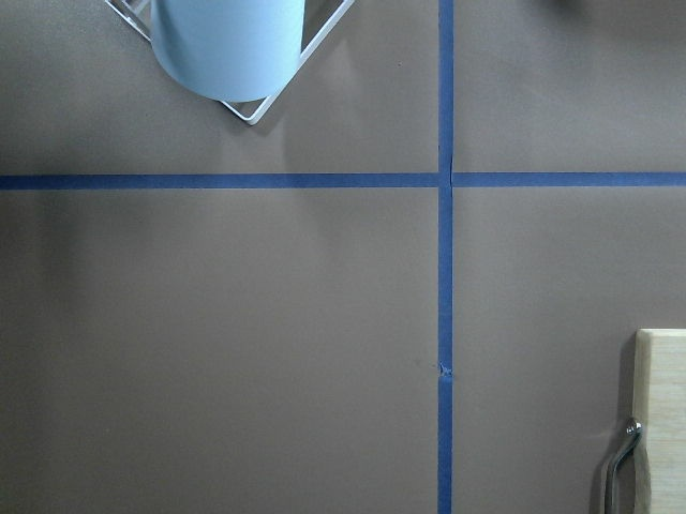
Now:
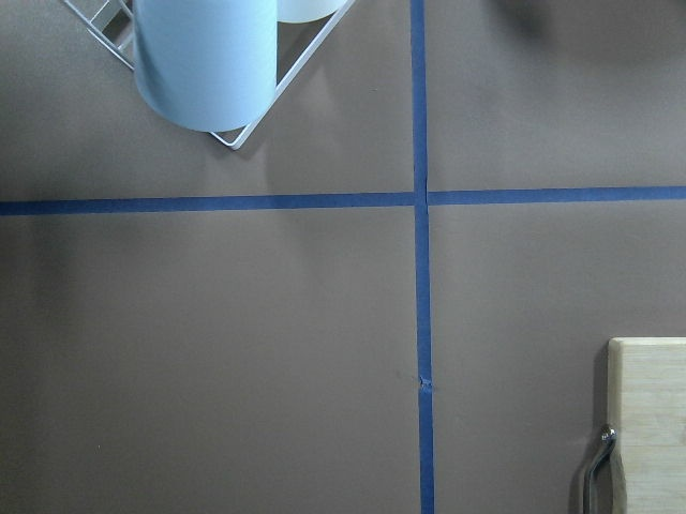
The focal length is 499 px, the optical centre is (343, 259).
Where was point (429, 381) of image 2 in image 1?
[449, 370]
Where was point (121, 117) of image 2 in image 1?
[133, 88]
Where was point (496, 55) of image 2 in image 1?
[528, 29]
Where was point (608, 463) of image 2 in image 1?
[632, 457]
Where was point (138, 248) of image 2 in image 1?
[150, 227]
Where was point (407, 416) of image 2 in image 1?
[426, 405]
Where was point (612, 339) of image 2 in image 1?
[641, 330]
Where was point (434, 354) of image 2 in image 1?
[455, 343]
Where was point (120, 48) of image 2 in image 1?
[136, 11]
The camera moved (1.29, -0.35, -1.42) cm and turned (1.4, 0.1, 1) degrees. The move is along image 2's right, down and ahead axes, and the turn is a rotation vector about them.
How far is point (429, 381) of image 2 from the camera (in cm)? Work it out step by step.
In image 1: (449, 370)
Lens distortion: small
Without the rotation = (449, 370) rotated by (-1.4, -0.1, -1) degrees = (451, 381)
Parallax in x = 451 − 429 = 22 px
Pixels from centre = 451 − 343 = 108 px
Depth = (focal length × move right − pixels from centre × move ahead) ÷ parallax = (499 × 1.29 − 108 × (-1.42)) ÷ 22 = (643.71 − (-153.36)) ÷ 22 = 797.07 ÷ 22 = 36.2 cm
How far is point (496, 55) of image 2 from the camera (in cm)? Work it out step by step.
In image 1: (528, 29)
Lens distortion: small
Without the rotation = (528, 29) rotated by (-1.4, -0.1, -1) degrees = (521, 41)
Parallax in x = 521 − 496 = 25 px
Pixels from centre = 521 − 343 = 178 px
Depth = (focal length × move right − pixels from centre × move ahead) ÷ parallax = (499 × 1.29 − 178 × (-1.42)) ÷ 25 = (643.71 − (-252.76)) ÷ 25 = 896.47 ÷ 25 = 35.9 cm
